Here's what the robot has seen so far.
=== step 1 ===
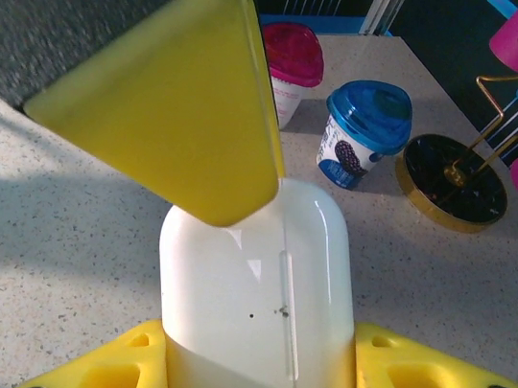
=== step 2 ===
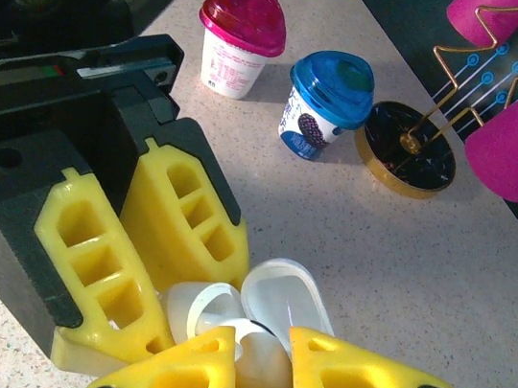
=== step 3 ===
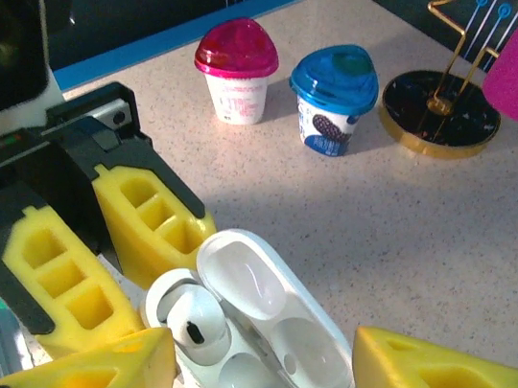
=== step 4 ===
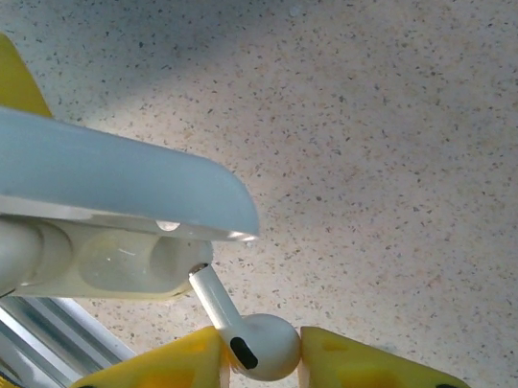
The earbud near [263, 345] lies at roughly 0.082 m from the camera.
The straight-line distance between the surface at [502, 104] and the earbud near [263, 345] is 0.272 m.
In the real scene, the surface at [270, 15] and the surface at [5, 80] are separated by 0.239 m, point to point.
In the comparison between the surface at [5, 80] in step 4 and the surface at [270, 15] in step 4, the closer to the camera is the surface at [5, 80] in step 4.
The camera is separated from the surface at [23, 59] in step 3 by 0.105 m.
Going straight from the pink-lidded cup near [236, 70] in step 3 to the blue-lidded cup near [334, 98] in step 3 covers 0.118 m.
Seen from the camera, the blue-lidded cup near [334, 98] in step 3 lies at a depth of 0.402 m.
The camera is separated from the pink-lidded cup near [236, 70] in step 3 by 0.435 m.
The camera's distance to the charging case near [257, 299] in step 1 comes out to 0.078 m.
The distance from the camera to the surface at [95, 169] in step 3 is 0.128 m.
